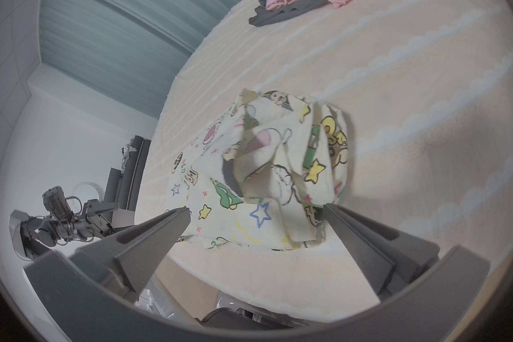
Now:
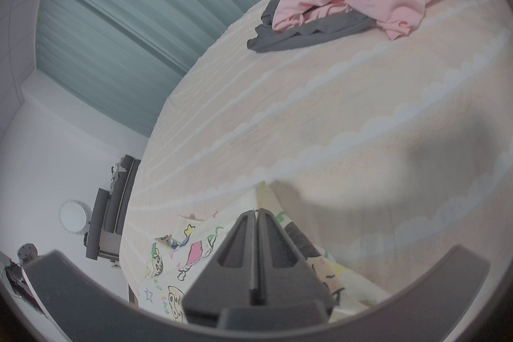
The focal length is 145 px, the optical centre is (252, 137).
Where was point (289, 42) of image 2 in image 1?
[276, 17]
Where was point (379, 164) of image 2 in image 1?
[315, 65]
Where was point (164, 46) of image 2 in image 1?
[169, 29]
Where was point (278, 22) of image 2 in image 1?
[269, 4]
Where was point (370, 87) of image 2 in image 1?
[316, 35]
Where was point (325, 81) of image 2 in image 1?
[294, 36]
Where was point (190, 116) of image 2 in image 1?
[205, 78]
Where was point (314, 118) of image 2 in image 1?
[286, 55]
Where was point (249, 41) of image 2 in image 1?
[250, 19]
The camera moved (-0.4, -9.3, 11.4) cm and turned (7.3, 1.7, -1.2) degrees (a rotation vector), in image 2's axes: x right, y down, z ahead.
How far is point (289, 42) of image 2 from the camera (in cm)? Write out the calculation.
Match in image 1: (276, 17)
Lens distortion: too large to triangulate
Depth by eye: about 20.7 cm
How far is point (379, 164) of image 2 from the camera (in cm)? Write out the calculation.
Match in image 1: (315, 65)
Lens distortion: too large to triangulate
Depth by eye: about 7.9 cm
